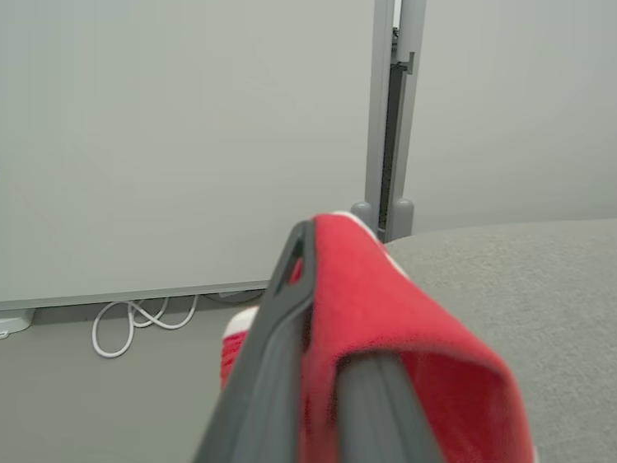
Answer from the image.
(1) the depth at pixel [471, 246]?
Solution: 40.6 cm
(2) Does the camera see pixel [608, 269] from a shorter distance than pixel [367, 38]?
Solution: yes
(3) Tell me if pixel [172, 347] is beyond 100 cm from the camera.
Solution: no
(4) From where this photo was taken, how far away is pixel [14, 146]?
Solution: 62.2 cm
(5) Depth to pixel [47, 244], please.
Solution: 71.5 cm
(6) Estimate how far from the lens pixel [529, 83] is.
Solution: 64.2 cm
